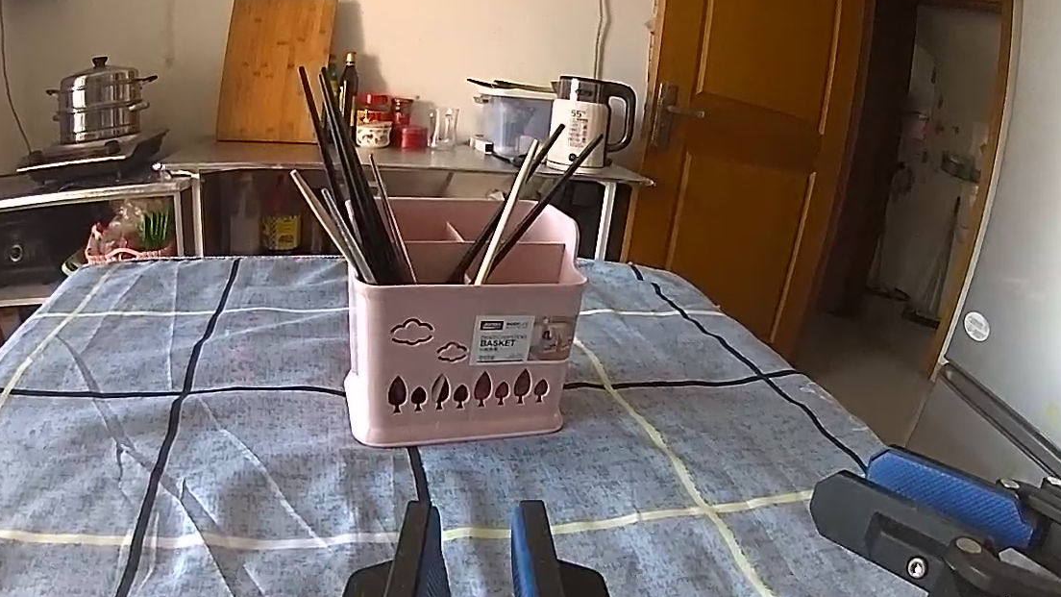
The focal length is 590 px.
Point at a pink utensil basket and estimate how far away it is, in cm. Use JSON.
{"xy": [458, 362], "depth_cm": 37.2}
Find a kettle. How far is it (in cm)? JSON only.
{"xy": [581, 107], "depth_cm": 131.1}
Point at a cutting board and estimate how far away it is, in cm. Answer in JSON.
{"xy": [277, 33], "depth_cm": 141.1}
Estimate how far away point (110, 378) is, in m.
0.402
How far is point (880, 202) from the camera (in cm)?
274.2
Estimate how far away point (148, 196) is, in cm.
113.9
